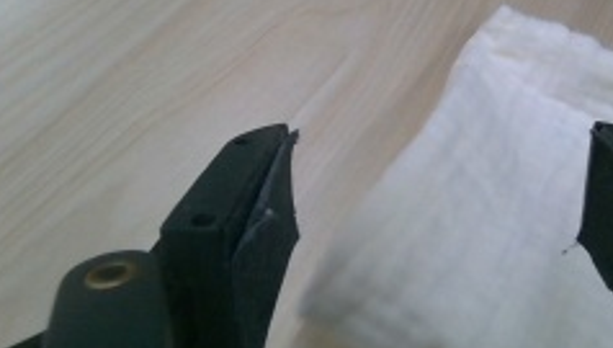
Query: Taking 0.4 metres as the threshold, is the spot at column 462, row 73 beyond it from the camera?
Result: No
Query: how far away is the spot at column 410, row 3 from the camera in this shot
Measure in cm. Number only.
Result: 21.6
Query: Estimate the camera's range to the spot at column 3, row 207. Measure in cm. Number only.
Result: 17.6
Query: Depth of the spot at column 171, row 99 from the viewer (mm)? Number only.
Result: 194
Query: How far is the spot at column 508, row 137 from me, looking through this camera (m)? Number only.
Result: 0.190
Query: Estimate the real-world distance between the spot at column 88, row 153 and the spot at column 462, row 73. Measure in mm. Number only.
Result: 128
